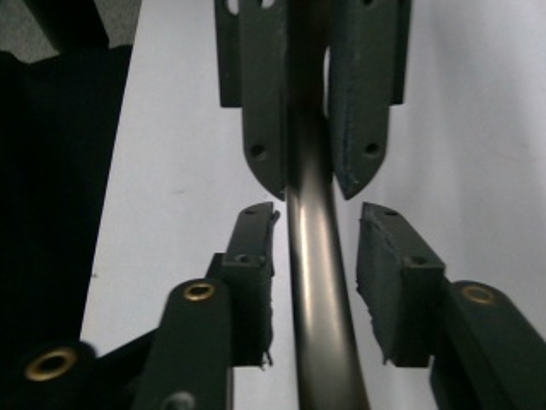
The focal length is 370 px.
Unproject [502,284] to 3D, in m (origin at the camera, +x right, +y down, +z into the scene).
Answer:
(0.083, 0.029, 0.132)

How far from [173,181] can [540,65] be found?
0.167m

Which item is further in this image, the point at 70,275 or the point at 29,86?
the point at 29,86

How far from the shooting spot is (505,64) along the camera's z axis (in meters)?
0.162

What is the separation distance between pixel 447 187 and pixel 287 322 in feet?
0.267

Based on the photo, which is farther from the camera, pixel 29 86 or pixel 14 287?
pixel 29 86

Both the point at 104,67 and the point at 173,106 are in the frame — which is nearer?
the point at 173,106

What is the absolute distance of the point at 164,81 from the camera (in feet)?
0.553

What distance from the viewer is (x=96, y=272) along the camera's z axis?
0.467 ft

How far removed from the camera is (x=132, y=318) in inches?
5.36

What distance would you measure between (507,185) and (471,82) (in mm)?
49

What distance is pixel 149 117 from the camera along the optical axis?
0.163m

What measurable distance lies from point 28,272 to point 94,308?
0.310 ft

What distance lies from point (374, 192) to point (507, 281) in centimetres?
5.7

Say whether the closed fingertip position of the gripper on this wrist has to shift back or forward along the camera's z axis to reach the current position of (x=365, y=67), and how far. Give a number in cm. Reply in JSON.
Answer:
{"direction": "back", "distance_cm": 4.2}

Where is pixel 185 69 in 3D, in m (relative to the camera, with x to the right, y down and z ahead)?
(-0.040, -0.062, 0.170)

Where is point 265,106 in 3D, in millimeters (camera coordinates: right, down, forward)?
(-1, -20, 74)

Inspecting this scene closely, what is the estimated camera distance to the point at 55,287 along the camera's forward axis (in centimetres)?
20.4

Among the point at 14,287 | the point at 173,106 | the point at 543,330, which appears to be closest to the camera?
the point at 543,330

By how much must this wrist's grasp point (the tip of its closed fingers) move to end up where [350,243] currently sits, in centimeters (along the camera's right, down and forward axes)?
(1.8, 0.8, 2.5)

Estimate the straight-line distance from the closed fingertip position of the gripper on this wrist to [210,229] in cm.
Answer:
4.8

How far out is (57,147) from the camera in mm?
226

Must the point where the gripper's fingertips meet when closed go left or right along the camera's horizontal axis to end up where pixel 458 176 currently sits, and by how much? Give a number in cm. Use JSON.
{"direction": "right", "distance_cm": 6.3}

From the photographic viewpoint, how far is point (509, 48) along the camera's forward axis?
6.46 inches

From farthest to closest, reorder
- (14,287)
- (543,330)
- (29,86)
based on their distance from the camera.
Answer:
(29,86)
(14,287)
(543,330)

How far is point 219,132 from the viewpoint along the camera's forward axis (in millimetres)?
159

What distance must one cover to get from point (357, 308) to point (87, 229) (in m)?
0.162
